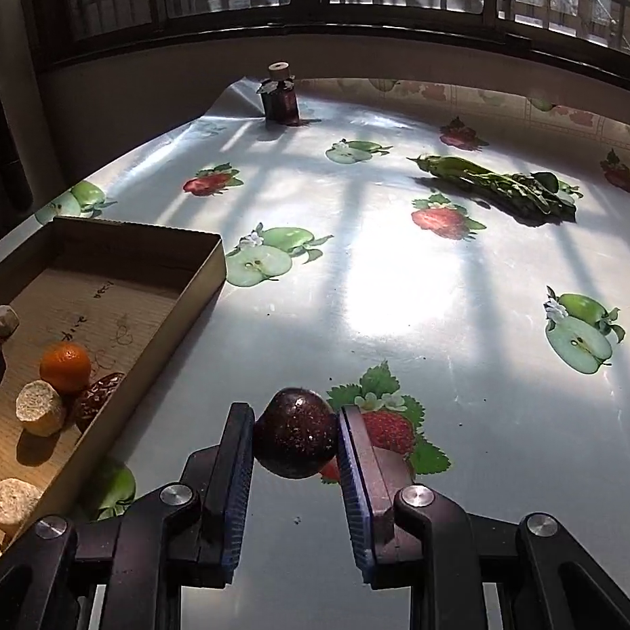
If this camera image were flipped horizontally once, which side of the orange at (x=64, y=363) would the dark round fruit at (x=294, y=439) be on: right or left?
left
If a vertical crop line were drawn between the orange at (x=64, y=363) and the dark round fruit at (x=294, y=439), which side, right or left, should you keep to retain the dark round fruit at (x=294, y=439)?
right
